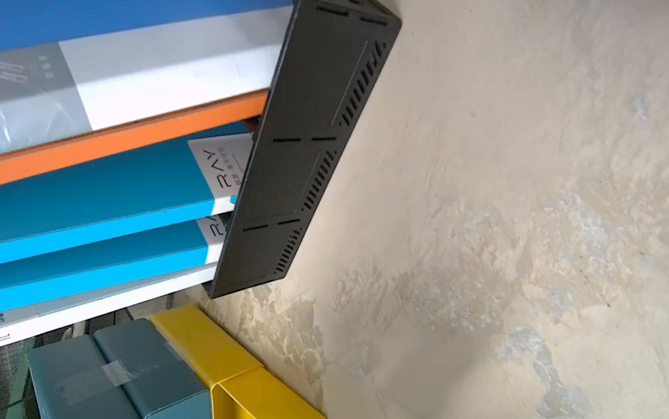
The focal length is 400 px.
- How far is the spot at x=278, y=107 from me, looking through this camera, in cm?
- About 26.7 cm.
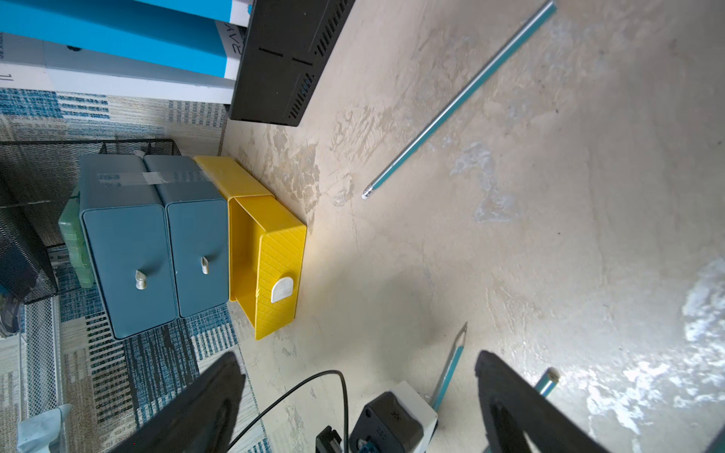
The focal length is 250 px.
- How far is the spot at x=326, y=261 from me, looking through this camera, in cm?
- About 35.0 cm.
